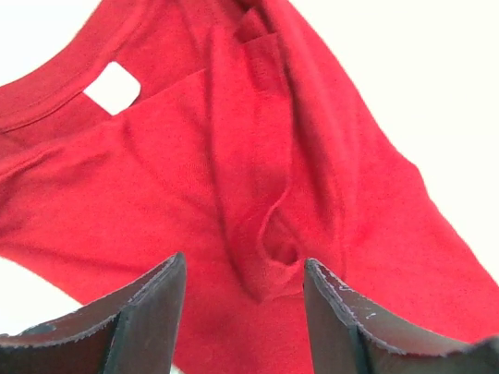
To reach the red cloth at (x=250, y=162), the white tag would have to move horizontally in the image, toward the right.
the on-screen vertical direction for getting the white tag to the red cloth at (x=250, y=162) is down
